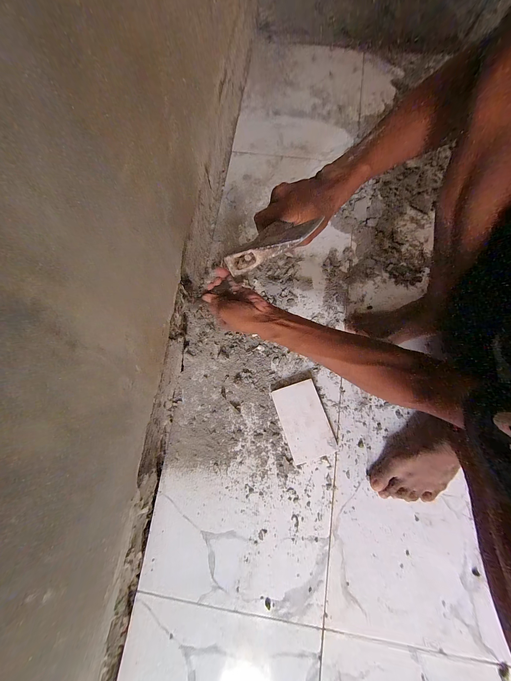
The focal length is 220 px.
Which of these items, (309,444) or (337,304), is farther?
(337,304)

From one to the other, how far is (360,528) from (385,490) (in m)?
0.085

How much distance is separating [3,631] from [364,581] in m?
0.485

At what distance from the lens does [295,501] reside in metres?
0.421

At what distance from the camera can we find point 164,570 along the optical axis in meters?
0.397

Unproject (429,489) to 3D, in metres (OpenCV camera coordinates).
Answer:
(0.313, 0.268, 0.404)

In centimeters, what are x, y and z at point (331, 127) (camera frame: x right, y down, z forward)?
(20.1, -56.1, 59.0)

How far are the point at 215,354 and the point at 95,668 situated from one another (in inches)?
18.66

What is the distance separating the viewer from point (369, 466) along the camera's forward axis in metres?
0.428

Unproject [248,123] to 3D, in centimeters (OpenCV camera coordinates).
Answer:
(-2.0, -58.8, 60.8)

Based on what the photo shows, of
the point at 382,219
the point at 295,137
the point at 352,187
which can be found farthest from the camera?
the point at 295,137

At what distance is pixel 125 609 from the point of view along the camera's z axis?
374 mm

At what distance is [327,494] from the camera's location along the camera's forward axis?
42.2cm

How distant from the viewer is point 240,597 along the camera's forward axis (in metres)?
0.386

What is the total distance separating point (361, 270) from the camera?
512 millimetres

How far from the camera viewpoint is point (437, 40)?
595mm

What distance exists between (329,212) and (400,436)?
422 mm

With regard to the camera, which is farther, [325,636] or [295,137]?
[295,137]

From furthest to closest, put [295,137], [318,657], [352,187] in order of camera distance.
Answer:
[295,137] > [318,657] > [352,187]

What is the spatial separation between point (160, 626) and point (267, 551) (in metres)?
0.212

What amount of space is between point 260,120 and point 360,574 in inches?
41.06

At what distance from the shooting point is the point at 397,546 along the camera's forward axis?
1.325ft

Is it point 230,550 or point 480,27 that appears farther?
point 480,27
